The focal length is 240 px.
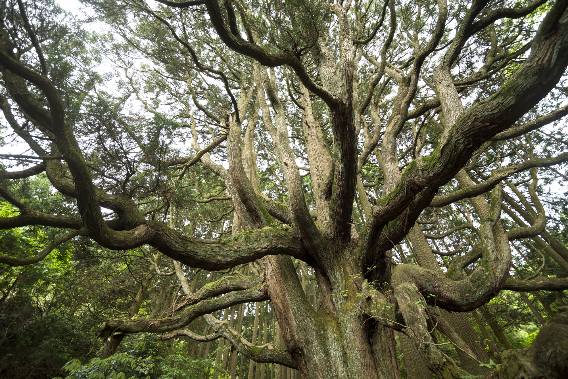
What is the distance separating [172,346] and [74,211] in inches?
445

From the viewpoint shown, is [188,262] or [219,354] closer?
[188,262]

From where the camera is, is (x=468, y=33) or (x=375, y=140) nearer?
(x=468, y=33)

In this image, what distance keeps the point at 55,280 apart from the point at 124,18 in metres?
8.97

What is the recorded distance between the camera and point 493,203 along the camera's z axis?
391 centimetres

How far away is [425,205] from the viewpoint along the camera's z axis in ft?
10.3

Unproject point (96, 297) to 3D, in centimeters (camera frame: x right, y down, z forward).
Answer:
(-515, 296, 665)

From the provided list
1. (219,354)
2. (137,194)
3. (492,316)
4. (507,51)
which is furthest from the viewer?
(219,354)

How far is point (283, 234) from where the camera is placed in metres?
3.69

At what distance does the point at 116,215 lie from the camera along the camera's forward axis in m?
3.60

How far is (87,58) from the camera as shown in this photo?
4297mm

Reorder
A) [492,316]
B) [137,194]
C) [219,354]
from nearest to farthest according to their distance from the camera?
[137,194] → [492,316] → [219,354]

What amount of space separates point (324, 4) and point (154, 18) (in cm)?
335

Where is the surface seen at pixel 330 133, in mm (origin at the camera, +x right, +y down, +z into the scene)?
(1473, -1793, 7695)

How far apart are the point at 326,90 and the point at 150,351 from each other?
8.44 meters

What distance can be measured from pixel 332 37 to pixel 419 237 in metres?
5.58

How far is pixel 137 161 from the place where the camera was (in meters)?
3.25

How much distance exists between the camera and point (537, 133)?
6945 millimetres

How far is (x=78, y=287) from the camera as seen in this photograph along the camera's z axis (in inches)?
306

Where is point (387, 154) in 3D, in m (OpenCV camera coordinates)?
(2.03, -0.70, 4.75)

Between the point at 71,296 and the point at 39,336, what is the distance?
133 centimetres

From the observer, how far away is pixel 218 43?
6070 millimetres

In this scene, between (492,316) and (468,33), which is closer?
(468,33)
